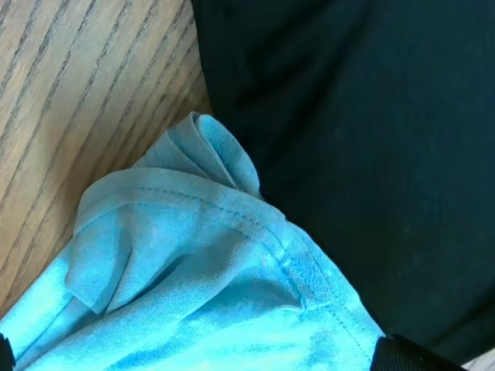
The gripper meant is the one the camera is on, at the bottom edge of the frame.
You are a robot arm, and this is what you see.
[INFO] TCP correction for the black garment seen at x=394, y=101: right 89 mm / up 45 mm
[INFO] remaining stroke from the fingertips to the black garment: 104 mm
